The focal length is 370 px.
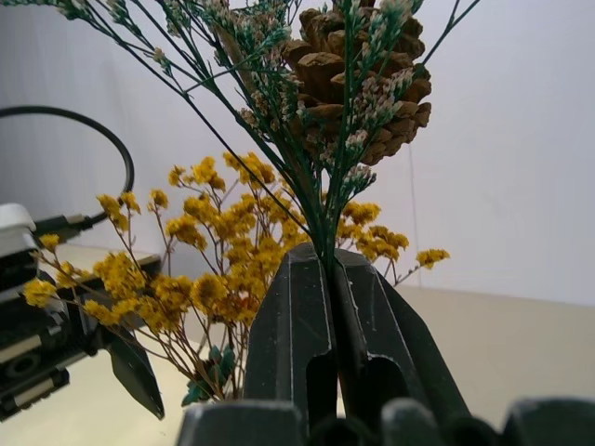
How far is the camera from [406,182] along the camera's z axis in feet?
2.292

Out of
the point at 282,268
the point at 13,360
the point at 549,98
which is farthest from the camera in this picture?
the point at 549,98

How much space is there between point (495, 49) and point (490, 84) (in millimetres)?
51

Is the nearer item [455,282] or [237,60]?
[237,60]

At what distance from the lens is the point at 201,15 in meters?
0.092

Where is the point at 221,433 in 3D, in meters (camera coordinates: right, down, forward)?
(-0.009, 0.026, 0.045)

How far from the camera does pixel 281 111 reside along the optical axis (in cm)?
8.9

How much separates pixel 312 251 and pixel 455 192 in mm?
628

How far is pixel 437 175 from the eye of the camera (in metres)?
0.661

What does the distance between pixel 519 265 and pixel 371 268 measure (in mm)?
638

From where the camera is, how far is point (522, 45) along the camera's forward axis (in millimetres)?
545

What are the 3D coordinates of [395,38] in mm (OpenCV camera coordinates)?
(22, -40, 80)

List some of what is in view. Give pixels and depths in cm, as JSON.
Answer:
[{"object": "brown pine cone", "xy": [319, 72], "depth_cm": 8.6}]

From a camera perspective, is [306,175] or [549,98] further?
[549,98]

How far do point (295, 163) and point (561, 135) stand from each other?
60.9cm

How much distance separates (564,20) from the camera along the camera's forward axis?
20.09 inches

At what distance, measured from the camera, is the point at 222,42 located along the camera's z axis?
0.094 m

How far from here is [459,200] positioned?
646 millimetres
